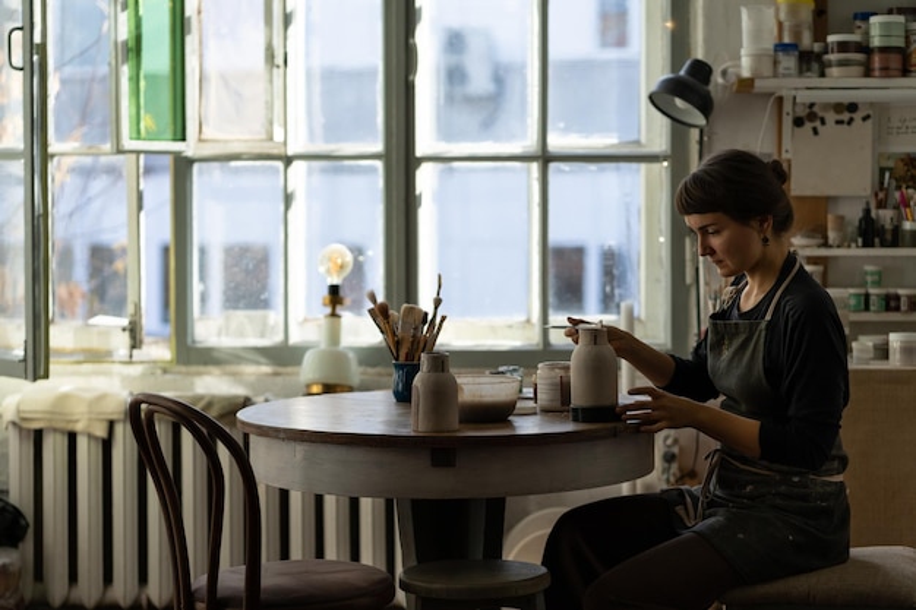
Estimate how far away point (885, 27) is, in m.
6.349
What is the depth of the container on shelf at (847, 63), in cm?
637.9
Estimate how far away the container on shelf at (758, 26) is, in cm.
639.1
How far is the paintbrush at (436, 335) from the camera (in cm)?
493.0
